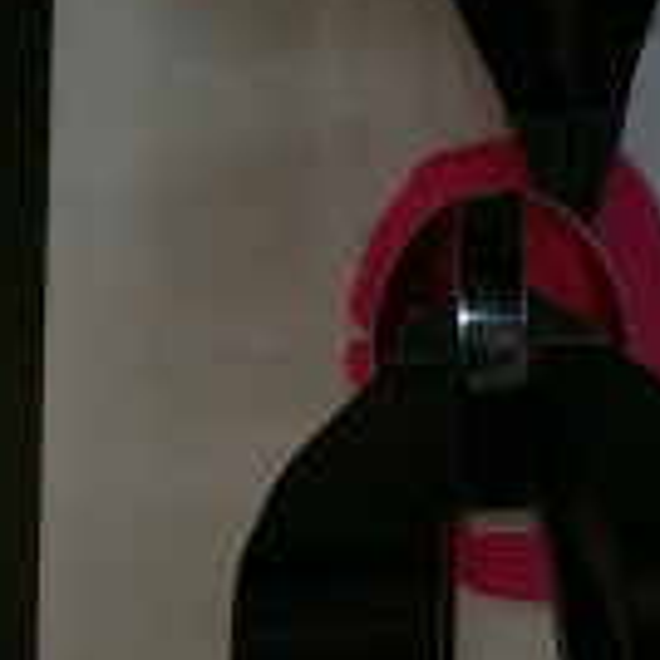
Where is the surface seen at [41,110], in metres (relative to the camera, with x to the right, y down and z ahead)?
(-0.077, -0.045, 0.218)

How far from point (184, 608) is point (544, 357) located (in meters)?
0.126

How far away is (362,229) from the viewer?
196 millimetres

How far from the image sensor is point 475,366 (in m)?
0.105

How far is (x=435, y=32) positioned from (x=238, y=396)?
0.086 meters

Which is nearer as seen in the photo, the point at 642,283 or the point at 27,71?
the point at 642,283

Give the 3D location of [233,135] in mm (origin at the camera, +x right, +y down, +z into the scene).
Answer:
(-24, -38, 204)

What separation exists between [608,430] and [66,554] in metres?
0.162

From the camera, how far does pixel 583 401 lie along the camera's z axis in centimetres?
9.6

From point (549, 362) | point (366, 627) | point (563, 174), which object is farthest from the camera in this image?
point (563, 174)

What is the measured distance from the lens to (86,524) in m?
0.212

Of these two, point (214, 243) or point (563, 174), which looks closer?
point (563, 174)

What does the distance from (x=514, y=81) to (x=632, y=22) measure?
0.027 metres

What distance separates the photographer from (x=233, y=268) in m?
0.204

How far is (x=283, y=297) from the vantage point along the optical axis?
200mm

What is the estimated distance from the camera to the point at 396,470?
8.8 cm

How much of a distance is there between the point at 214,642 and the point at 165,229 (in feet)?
0.261

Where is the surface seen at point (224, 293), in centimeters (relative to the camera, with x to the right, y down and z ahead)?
(-2.6, -0.7, 20.4)

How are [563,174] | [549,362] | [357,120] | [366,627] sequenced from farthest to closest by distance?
[357,120]
[563,174]
[549,362]
[366,627]

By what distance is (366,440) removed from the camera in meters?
0.094

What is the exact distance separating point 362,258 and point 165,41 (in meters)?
0.069

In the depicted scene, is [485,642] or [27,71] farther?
[27,71]

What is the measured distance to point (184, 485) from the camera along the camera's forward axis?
0.206m
